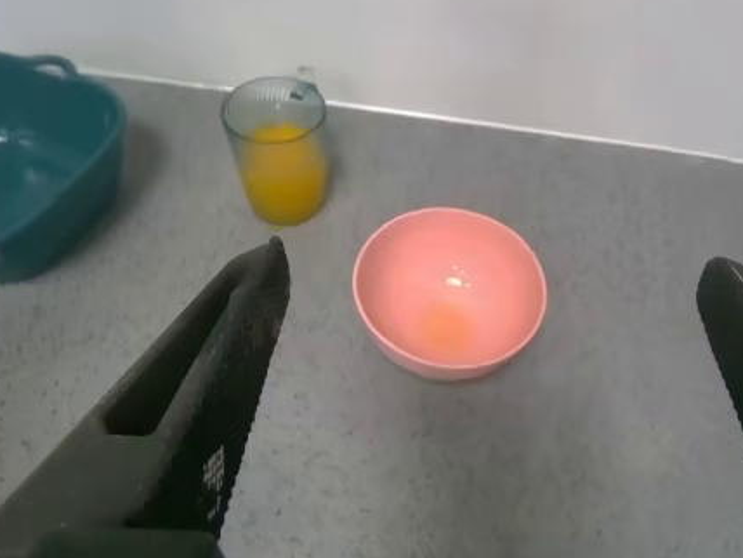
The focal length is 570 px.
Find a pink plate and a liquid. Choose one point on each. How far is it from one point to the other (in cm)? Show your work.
Pink plate: pixel (447, 270), depth: about 49.6 cm
Liquid: pixel (282, 166), depth: about 47.2 cm
Difference in the image plane: about 16.3 cm
Depth difference = 49.6 - 47.2 = 2.4 cm
Straight-line distance = sqrt(difference in the image plane^2 + depth difference^2) = sqrt(16.3^2 + 2.4^2) = 16.5 cm
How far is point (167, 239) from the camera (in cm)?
51.5
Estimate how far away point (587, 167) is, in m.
0.633
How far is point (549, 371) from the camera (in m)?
0.479
